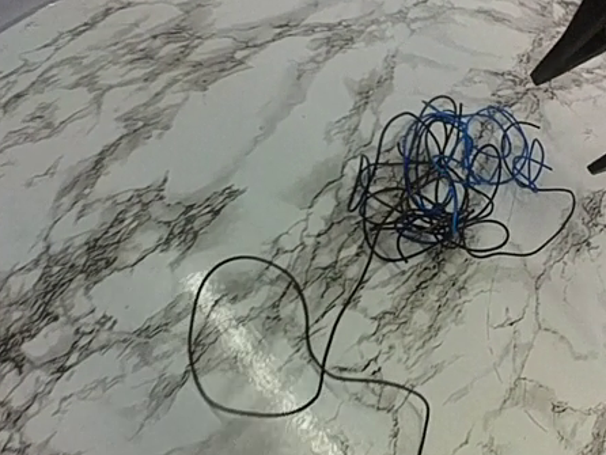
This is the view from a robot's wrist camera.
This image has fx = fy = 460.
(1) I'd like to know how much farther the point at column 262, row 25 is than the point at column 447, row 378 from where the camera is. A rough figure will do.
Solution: Around 13 cm, I think.
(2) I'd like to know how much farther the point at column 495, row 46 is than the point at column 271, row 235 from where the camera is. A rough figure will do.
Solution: Around 11 cm, I think.
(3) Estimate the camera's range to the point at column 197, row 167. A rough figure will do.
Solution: Depth: 32 cm.
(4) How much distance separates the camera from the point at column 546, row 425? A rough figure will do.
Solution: It's about 25 cm away.
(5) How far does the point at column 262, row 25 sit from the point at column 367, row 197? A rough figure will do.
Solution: About 20 cm.
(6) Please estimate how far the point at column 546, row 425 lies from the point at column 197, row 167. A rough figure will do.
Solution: roughly 30 cm
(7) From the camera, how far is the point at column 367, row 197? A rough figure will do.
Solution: Looks like 32 cm.
